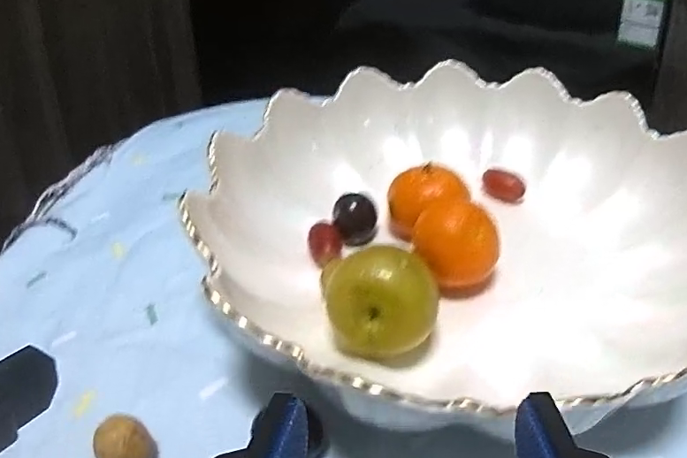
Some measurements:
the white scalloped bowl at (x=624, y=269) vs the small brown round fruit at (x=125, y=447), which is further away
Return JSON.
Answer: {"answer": "white scalloped bowl"}
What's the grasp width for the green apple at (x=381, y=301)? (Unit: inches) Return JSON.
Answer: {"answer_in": 2}
